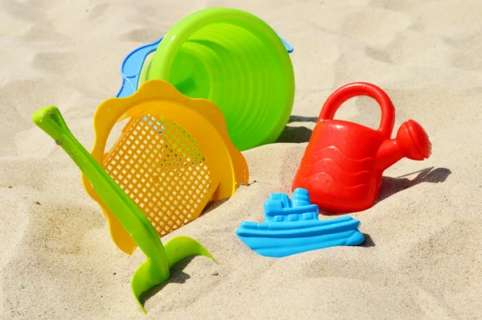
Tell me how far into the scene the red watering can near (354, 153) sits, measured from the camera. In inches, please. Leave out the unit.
34.7

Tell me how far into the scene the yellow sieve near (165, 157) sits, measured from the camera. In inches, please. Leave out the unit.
36.0

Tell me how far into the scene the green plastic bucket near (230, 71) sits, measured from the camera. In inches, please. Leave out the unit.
43.2

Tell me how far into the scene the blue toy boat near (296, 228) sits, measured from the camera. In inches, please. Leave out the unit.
31.8

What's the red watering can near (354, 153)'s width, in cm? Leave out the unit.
8.7

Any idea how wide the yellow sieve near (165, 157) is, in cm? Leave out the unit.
14.7

